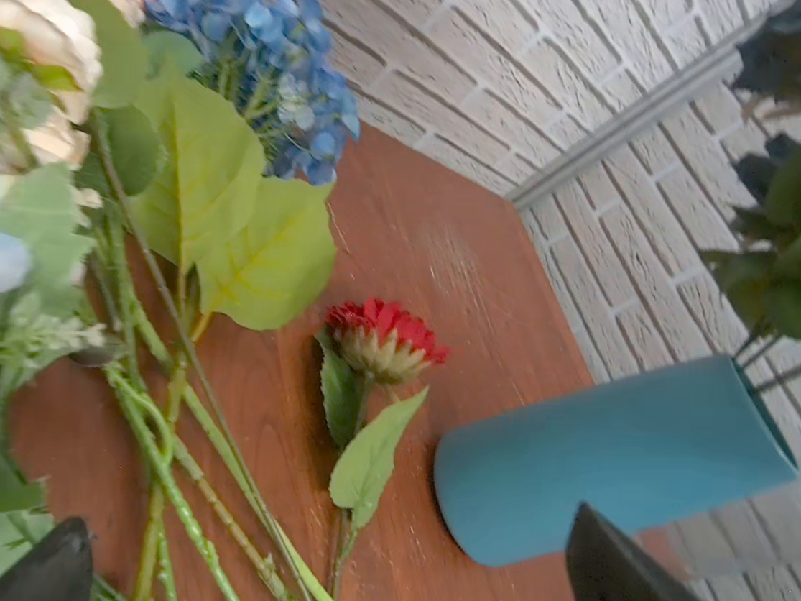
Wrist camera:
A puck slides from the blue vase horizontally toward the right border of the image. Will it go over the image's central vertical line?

no

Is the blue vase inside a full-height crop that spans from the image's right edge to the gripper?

yes

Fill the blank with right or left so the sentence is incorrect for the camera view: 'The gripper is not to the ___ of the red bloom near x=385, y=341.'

left

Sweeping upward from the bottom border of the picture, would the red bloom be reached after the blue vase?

yes

